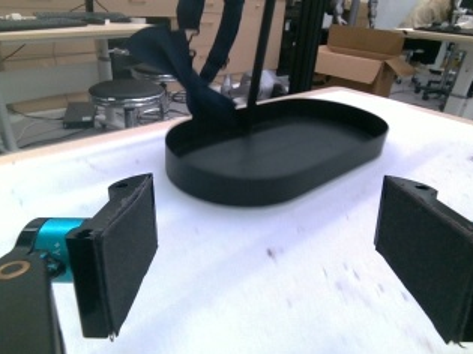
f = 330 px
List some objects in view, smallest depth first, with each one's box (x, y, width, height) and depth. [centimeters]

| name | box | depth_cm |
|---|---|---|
| black oval tray | [165, 99, 224, 108] | 40.1 |
| black round stool | [89, 80, 76, 48] | 133.0 |
| black keyboard | [33, 12, 96, 12] | 155.7 |
| cardboard box | [315, 26, 99, 72] | 187.1 |
| office chair | [402, 39, 41, 47] | 371.4 |
| office chair | [414, 44, 47, 66] | 373.3 |

